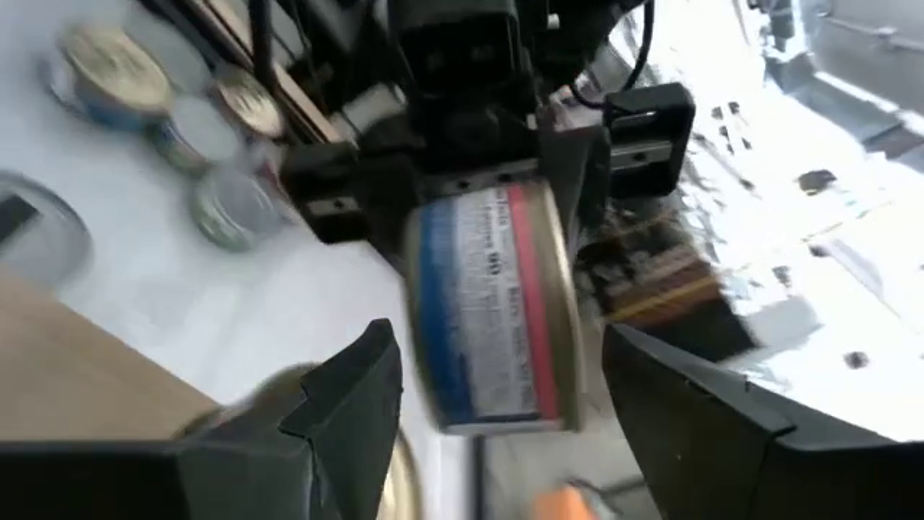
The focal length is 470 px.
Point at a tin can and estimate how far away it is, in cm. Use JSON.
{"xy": [493, 302], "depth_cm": 13.1}
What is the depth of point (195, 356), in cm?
39.3
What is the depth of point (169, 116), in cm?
44.8
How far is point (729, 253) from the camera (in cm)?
484.9
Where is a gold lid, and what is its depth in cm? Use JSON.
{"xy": [113, 64], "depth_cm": 40.3}
